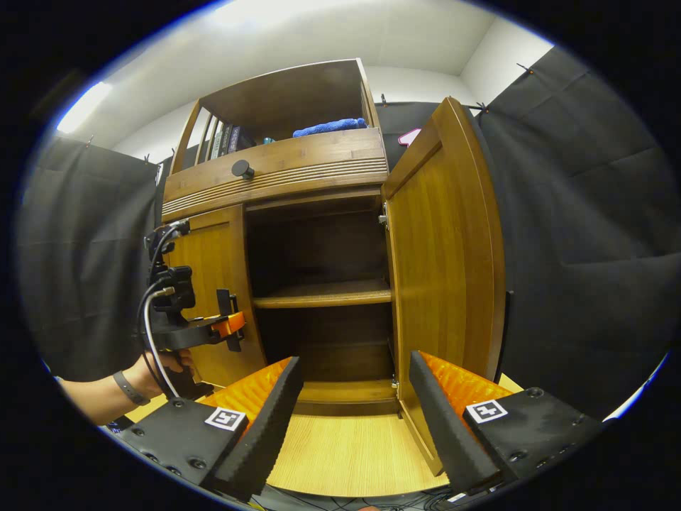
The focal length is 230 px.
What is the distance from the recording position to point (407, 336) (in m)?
0.334

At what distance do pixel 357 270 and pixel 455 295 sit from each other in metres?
0.581

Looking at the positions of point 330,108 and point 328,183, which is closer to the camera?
point 328,183

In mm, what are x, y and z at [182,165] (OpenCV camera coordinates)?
(-503, -325, 537)

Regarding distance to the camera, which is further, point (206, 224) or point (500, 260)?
point (206, 224)

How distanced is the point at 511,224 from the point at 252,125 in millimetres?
1263

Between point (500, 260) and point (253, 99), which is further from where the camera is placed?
point (253, 99)

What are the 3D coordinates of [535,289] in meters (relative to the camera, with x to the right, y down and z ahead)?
(0.810, 0.157, 0.677)

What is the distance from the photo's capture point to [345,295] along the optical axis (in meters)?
0.458

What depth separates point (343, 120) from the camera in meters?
0.458

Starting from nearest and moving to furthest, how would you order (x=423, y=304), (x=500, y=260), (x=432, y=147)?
(x=500, y=260), (x=432, y=147), (x=423, y=304)

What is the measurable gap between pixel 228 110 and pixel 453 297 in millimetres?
1027

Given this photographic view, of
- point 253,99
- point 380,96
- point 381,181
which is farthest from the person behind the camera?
point 380,96

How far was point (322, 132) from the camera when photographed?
0.466m

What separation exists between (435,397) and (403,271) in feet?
0.896

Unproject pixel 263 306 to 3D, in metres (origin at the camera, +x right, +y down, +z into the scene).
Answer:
(-0.162, 0.119, 0.445)

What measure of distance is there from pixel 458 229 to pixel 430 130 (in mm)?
109

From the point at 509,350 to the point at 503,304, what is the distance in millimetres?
1030

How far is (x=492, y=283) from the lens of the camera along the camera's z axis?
119mm

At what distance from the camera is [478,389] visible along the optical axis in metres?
0.077

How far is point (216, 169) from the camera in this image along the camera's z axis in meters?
0.459

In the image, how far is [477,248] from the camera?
0.135m

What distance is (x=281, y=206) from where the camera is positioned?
1.466 ft
